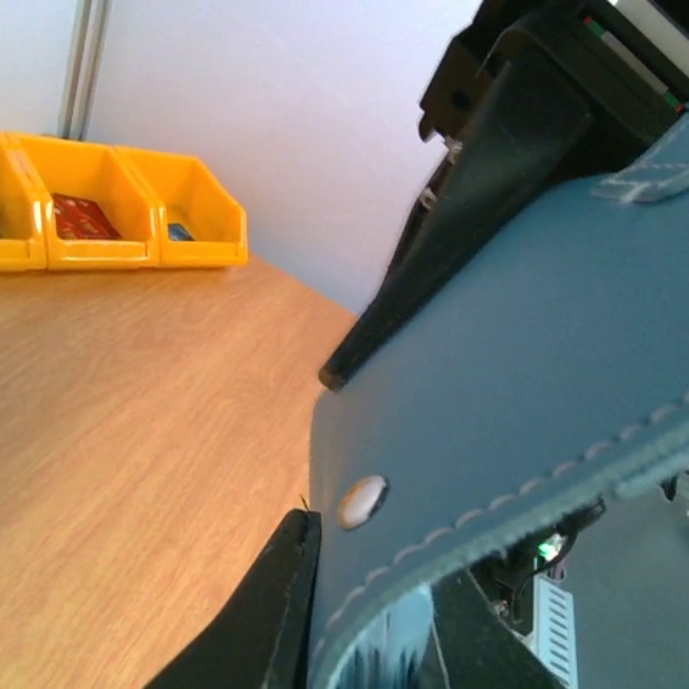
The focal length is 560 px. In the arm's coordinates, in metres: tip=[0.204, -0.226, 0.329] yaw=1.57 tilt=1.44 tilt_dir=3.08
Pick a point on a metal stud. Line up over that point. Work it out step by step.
Metal stud: at (361, 503)
Spot straight below the gripper: (358, 539)
Gap right in the image ≈ -0.006 m
Gap up in the image ≈ -0.006 m, after correcting for the viewing angle (in raw pixels, the point is above the landing spot)
Image right, in the arm's axes = (cos(yaw), sin(yaw)) = (cos(1.57), sin(1.57)) = (0.001, 1.000)
Image up, in the arm's axes = (-sin(yaw), cos(yaw)) = (-1.000, 0.001)
Move = gap right · image right + gap up · image up = -0.006 · (0.001, 1.000) + (-0.006) · (-1.000, 0.001) = (0.006, -0.006) m
Target = tip + move = (0.204, -0.226) + (0.006, -0.006) = (0.210, -0.232) m
Length of the move = √(0.006² + (-0.006)²) = 0.008 m
Lined up to begin with (within 0.02 m)? 0.008 < 0.02, so yes
